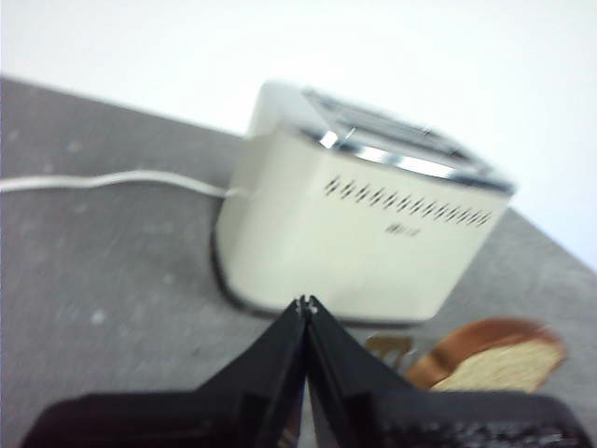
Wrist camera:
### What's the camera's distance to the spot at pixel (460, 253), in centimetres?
It's about 39.6 cm away.

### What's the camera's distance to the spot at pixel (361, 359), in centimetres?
It's about 9.0 cm away.

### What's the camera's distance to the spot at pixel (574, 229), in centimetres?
It's about 122.8 cm away.

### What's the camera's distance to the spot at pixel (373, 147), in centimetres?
It's about 31.5 cm away.

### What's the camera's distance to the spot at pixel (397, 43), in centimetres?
It's about 79.5 cm away.

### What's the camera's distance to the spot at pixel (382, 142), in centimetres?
It's about 34.2 cm away.

